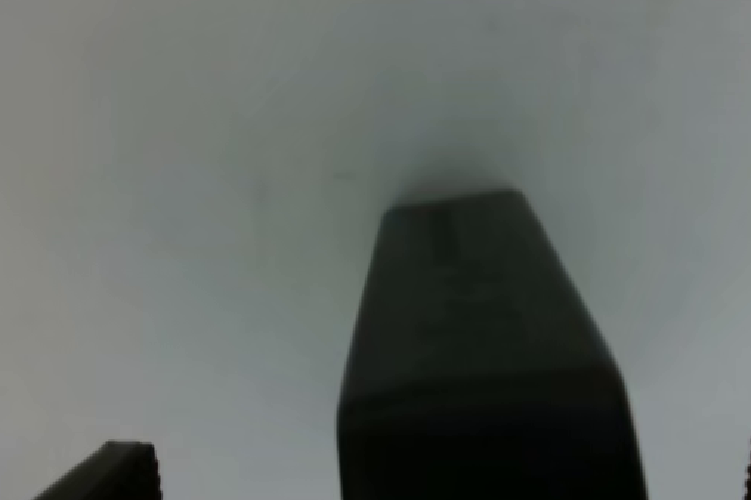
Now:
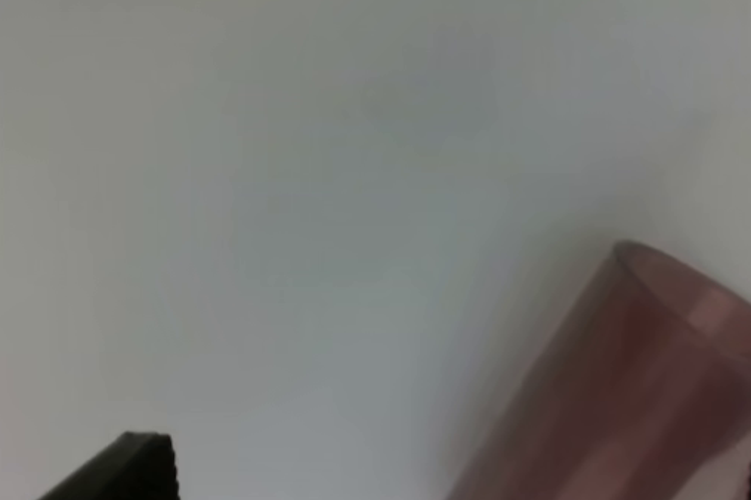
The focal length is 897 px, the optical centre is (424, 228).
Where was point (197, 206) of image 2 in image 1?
out of view
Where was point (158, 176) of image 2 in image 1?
out of view
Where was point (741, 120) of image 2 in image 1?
out of view
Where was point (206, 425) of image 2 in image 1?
out of view
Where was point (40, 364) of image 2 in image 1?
out of view
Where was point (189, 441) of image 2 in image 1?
out of view
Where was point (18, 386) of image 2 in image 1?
out of view
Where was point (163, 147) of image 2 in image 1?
out of view
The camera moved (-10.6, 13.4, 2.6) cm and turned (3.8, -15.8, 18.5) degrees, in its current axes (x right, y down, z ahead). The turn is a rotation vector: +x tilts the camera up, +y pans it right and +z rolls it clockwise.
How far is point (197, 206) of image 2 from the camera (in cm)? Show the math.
Match in image 1: out of view, so can't triangulate
Estimated depth ≈ 21.6 cm
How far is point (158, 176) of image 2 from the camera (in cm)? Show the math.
Match in image 1: out of view, so can't triangulate
Estimated depth ≈ 21.7 cm
